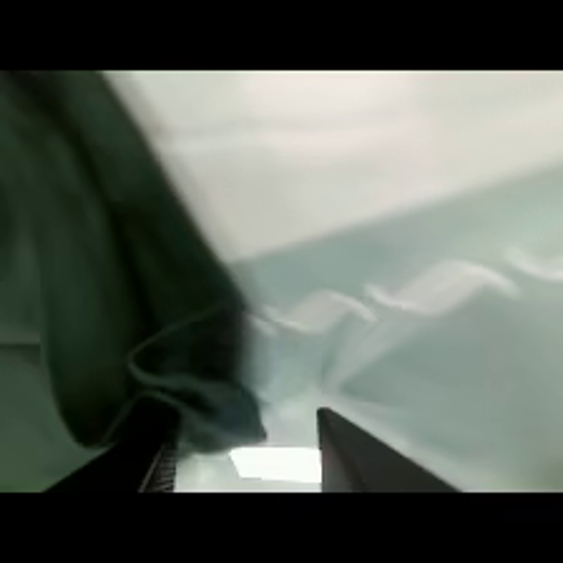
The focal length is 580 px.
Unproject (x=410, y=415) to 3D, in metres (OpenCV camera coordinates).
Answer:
(0.048, 0.030, 0.165)

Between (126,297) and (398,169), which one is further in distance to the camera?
(126,297)

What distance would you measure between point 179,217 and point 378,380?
3.16 inches

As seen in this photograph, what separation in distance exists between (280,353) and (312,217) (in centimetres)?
5.1

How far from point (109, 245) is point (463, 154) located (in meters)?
0.116

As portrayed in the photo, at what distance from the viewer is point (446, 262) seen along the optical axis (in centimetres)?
13.9

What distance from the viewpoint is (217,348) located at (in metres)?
0.198

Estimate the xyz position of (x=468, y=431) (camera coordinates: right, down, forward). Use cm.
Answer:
(5.9, 3.1, 15.2)

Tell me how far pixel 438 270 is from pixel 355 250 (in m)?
0.022

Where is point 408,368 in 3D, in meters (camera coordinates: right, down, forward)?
(0.045, 0.015, 0.159)

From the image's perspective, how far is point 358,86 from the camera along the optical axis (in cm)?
13.3

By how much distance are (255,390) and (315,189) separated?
0.081 m

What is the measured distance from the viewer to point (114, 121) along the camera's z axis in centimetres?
18.1

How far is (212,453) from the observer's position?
232 mm

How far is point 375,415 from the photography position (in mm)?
174

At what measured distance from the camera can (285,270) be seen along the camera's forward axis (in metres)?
0.170

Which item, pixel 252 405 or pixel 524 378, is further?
pixel 252 405

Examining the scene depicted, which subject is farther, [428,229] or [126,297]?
[126,297]

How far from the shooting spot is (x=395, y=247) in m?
0.145

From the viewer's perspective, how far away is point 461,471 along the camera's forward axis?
16.3cm

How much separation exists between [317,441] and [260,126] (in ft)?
0.342
